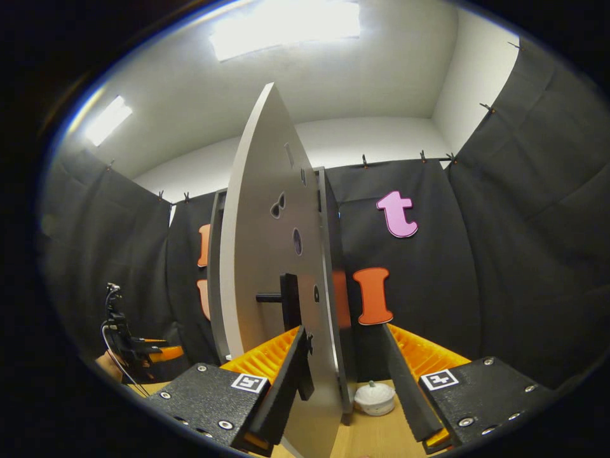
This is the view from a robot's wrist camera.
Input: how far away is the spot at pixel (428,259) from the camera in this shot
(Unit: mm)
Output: 697mm
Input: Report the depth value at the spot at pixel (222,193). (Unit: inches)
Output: 26in
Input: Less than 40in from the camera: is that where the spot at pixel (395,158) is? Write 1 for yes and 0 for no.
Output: 0
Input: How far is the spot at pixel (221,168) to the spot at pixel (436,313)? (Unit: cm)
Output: 190cm
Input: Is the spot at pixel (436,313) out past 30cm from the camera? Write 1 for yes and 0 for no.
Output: 1
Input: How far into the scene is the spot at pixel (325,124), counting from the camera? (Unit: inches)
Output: 67in
